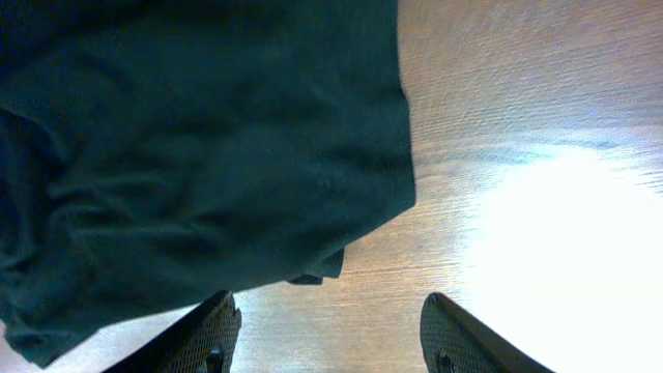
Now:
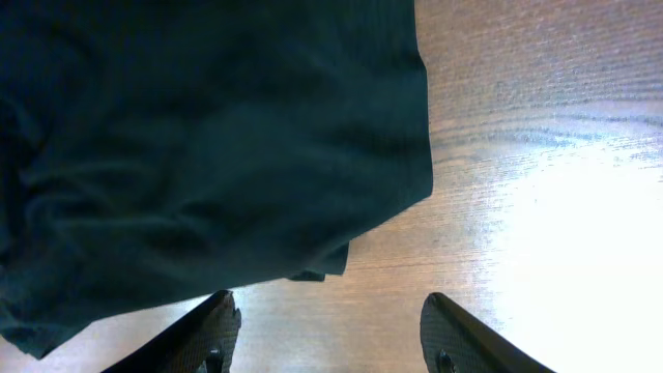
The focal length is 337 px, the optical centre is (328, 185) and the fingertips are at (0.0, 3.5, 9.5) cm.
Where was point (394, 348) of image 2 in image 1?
[385, 348]
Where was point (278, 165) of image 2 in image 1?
[283, 179]
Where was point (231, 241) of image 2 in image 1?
[239, 246]
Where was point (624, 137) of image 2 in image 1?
[573, 157]
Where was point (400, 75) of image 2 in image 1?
[387, 104]
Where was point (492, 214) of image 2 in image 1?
[468, 223]
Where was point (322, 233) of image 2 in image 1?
[320, 239]
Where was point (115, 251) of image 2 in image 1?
[129, 257]
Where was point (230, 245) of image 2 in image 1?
[238, 250]
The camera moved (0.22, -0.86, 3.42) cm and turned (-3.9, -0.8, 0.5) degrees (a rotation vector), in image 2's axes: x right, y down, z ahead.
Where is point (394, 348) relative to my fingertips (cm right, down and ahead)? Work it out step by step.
In image 1: (385, 348)
Lens distortion: small
Corrected for the turn = (385, 348) rotated by (3.9, 0.8, -0.5) degrees = (389, 320)
Shift in y = 320 - 348 = -28 px
Pixels from centre = 320 - 185 = 135 px
Depth = (focal length · move down - pixels from centre · move ahead) / shift = (337 · (-0.86) - 135 · 3.42) / (-28) = (-289.82 - 461.7) / (-28) = -751.52 / (-28) = 26.8 cm
Right of the camera = (x - centre x) · depth / focal length = (394 - 328) · 26.8 / 337 = 5.2 cm
Down from the camera = (y - centre y) · depth / focal length = (348 - 185) · 26.8 / 337 = 13.0 cm
Offset = (right, down, depth) - fingertips = (5.2, 13.0, 26.8) - (0.0, 3.5, 9.5) = (5.2, 9.5, 17.3) cm
Would closing now pinch that exact spot? no
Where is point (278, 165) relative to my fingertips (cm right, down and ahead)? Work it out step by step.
In image 1: (283, 179)
Lens distortion: small
Corrected for the turn = (283, 179) rotated by (3.9, 0.8, -0.5) degrees = (287, 156)
Shift in x = 287 - 278 = 9 px, too small to triangulate
Depth by eye ≈ 22.6 cm
Right of the camera = (x - centre x) · depth / focal length = (278 - 328) · 22.6 / 337 = -3.4 cm
Down from the camera = (y - centre y) · depth / focal length = (165 - 185) · 22.6 / 337 = -1.3 cm
Offset = (right, down, depth) - fingertips = (-3.4, -1.3, 22.6) - (0.0, 3.5, 9.5) = (-3.4, -4.8, 13.1) cm
Would closing now pinch that exact spot? no
